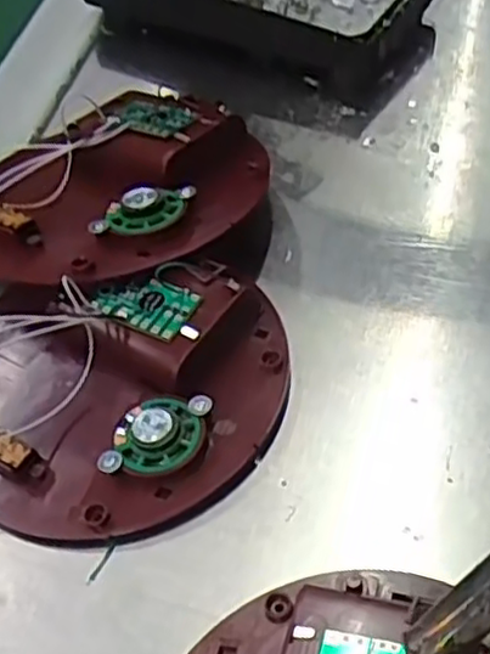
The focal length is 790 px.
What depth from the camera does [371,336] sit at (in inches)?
11.25

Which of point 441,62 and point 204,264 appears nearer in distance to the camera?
point 204,264

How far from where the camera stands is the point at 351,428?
10.33 inches

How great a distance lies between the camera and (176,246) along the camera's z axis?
11.55 inches

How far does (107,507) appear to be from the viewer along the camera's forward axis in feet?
0.820

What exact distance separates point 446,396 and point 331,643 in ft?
0.333

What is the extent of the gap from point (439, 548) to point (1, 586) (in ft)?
0.442

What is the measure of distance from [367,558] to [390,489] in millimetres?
26

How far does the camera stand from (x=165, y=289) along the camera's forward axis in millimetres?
282

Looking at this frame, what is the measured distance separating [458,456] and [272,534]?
6.5 cm

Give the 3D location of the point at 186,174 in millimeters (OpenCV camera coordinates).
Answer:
(-20, -54, 311)

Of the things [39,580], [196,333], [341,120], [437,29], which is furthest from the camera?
[437,29]

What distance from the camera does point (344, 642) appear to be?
0.191 meters

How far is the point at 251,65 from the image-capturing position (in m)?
0.408

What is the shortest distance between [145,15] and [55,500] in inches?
10.92

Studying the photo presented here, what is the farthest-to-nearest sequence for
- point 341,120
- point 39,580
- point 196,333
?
point 341,120 → point 196,333 → point 39,580

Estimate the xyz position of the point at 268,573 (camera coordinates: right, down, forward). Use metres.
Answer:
(0.006, 0.074, 0.231)

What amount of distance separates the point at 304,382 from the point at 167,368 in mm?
47

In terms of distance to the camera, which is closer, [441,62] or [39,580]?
[39,580]

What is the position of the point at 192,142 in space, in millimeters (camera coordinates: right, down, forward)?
(-18, -67, 319)

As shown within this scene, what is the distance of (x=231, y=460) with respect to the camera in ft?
0.840

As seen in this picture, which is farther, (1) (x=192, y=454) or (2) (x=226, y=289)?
(2) (x=226, y=289)

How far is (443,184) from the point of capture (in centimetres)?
36.2
